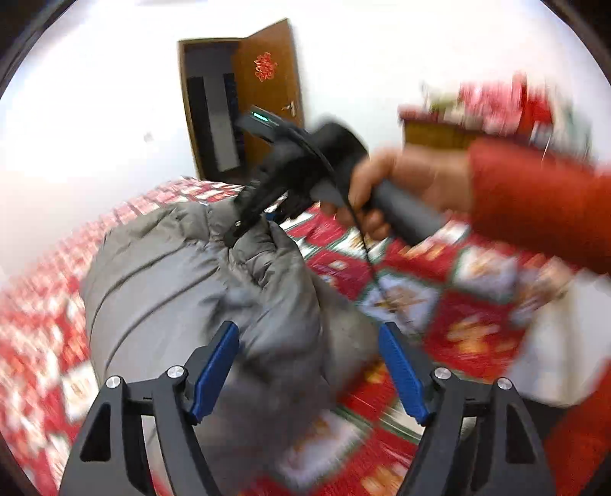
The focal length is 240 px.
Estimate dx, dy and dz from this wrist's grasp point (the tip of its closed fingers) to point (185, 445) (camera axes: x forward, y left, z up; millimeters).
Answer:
(-91, 31, -11)

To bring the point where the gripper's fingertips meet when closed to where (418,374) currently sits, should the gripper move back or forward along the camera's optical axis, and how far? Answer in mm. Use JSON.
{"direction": "back", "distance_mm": 62}

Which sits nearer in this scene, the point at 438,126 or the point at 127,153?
the point at 438,126

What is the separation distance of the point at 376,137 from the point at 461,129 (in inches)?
36.55

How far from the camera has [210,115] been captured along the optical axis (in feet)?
11.018

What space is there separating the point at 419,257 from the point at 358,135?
1.839 metres

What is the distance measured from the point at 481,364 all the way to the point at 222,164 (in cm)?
460.4

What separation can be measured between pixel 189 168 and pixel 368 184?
99.64 inches

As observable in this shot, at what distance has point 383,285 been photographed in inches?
11.00

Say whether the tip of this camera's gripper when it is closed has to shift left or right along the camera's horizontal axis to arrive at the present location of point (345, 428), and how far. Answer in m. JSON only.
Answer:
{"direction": "right", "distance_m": 0.030}

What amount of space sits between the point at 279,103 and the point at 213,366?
259.3 centimetres

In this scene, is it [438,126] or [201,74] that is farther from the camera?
[201,74]

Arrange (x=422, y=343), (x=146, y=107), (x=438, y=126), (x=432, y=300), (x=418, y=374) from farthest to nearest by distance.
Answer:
(x=146, y=107) → (x=438, y=126) → (x=432, y=300) → (x=422, y=343) → (x=418, y=374)

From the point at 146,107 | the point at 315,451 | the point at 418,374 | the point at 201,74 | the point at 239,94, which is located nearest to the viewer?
the point at 418,374

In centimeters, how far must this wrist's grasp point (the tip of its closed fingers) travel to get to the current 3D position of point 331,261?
21.0

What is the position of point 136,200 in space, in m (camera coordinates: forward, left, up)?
(1.075, 1.004, 0.364)

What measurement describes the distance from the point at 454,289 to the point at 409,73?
1.730 m

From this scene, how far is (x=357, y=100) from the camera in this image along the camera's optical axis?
1.582m

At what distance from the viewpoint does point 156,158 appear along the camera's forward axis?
1800 mm

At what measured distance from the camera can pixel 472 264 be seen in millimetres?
288

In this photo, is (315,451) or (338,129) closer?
(315,451)

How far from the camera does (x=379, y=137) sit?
5.419ft

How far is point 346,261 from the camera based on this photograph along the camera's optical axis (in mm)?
330

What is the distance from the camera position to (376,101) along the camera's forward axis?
1.475 metres

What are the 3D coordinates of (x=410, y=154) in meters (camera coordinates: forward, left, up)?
(0.169, -0.086, 0.091)

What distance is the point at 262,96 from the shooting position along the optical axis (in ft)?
6.847

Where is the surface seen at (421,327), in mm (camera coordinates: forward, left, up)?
(219, -118, -68)
